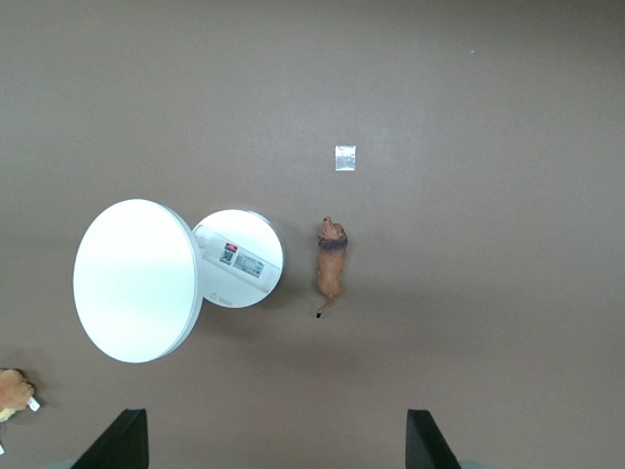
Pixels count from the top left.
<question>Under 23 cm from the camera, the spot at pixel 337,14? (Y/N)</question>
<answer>N</answer>
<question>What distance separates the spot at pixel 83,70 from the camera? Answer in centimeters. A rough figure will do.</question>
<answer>It's about 53 cm away.</answer>
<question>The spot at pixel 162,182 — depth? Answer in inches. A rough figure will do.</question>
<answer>The camera is 21 in from the spot at pixel 162,182.</answer>
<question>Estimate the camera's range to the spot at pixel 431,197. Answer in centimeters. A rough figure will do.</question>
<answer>Roughly 54 cm.</answer>
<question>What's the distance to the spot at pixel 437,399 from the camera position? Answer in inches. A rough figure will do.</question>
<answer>Estimated at 22 in.</answer>
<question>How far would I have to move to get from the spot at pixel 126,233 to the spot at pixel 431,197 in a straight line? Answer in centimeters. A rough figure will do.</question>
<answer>36 cm</answer>
